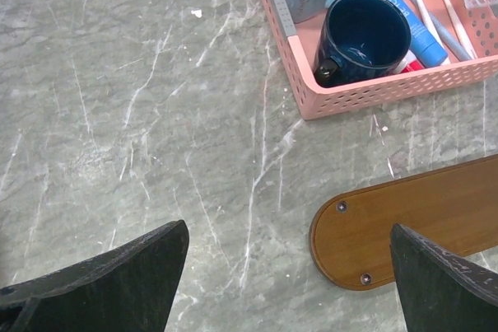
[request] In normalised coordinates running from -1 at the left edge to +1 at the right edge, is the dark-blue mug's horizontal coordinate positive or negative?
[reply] positive
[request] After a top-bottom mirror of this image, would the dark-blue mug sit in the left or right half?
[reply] right
